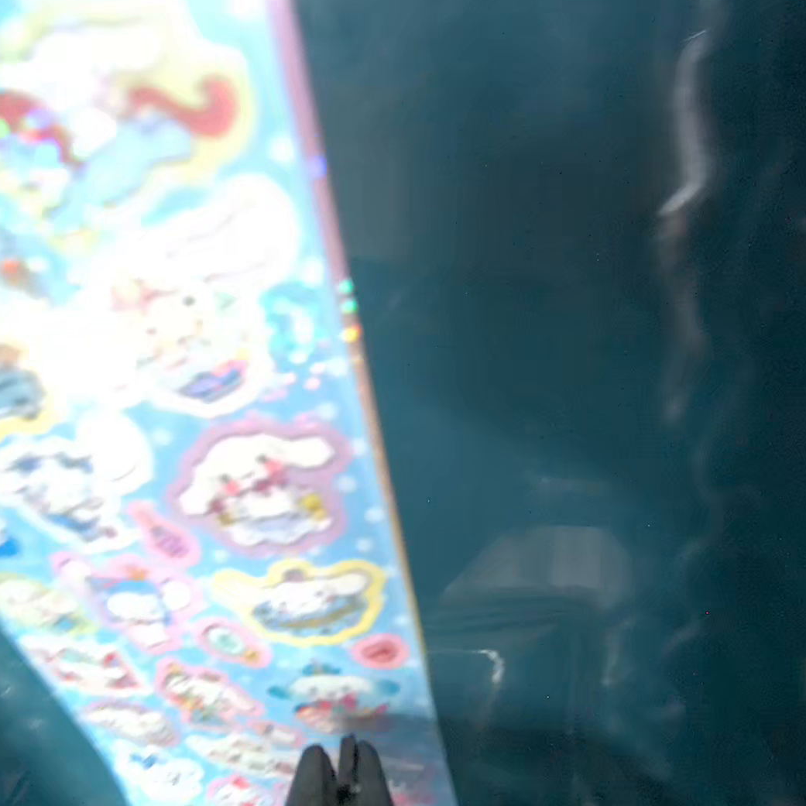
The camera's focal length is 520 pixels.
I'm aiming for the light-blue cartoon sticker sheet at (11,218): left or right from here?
Left.

